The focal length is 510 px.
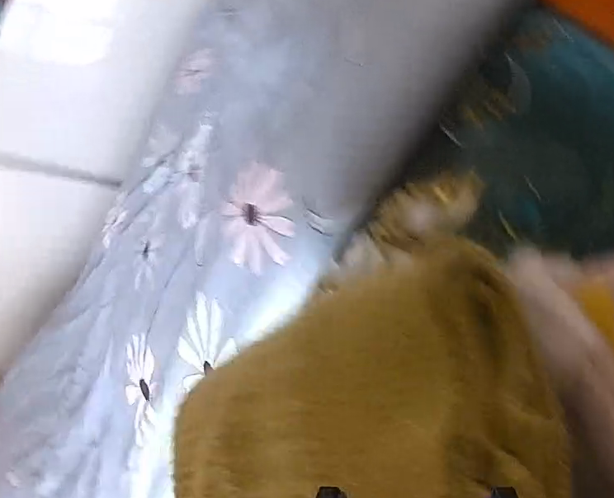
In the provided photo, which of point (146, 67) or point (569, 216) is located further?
point (146, 67)

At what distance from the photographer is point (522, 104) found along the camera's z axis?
15.95 inches

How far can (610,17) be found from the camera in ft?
1.152

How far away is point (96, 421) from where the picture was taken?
1089mm

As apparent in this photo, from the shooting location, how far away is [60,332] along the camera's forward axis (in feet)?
4.435

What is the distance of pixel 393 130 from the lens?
49.3cm

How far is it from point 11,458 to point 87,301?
0.514m

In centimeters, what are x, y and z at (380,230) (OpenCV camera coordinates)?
(7.1, -1.8, 49.2)

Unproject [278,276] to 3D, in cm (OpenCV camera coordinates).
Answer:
(-3.2, 3.1, 58.0)

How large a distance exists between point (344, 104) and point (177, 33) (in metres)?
0.904

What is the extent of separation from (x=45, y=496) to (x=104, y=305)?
0.510 meters

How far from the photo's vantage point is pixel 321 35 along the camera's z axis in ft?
2.055

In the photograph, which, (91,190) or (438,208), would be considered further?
(91,190)

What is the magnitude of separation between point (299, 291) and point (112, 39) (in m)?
1.044

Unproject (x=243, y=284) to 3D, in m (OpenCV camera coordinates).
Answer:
(-0.079, 0.043, 0.636)

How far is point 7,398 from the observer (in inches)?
54.91

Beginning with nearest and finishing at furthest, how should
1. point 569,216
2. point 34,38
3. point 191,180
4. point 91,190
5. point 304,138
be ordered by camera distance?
point 569,216
point 304,138
point 191,180
point 34,38
point 91,190

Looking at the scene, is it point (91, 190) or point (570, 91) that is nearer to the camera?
point (570, 91)

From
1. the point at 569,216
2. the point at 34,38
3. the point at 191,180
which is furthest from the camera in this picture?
the point at 34,38

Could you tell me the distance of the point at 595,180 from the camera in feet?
1.113

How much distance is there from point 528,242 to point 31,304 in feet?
5.729

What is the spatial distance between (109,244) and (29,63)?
0.569 metres

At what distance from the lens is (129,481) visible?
2.907 feet
